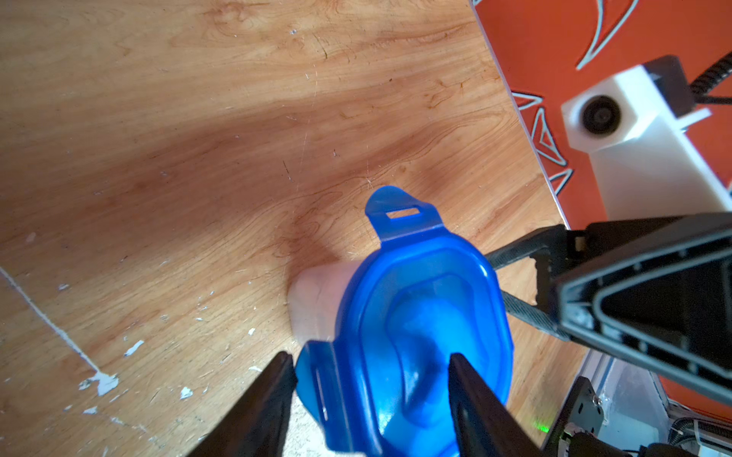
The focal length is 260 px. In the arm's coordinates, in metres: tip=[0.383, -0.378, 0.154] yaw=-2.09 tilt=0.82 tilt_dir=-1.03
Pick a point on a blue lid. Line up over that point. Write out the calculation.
Blue lid: pixel (392, 403)
Spot straight below the gripper: (370, 366)
Offset right in the image: about 0.003 m
Offset up in the image: about -0.010 m
Image right, in the arm's axes = (cos(yaw), sin(yaw)) = (cos(-2.09), sin(-2.09)) = (-0.496, -0.868)
Image up, in the arm's axes = (-sin(yaw), cos(yaw)) = (0.868, -0.496)
Move = offset right * image right + offset up * image up = 0.003 * (-0.496, -0.868) + (-0.010) * (0.868, -0.496) = (-0.010, 0.002) m
Target = tip + move = (0.383, -0.378) + (-0.010, 0.002) = (0.373, -0.376) m
Length of the move = sqrt((-0.010)^2 + 0.002^2) = 0.010 m
Lined up already (within 0.02 m)? 0.010 < 0.02, so yes
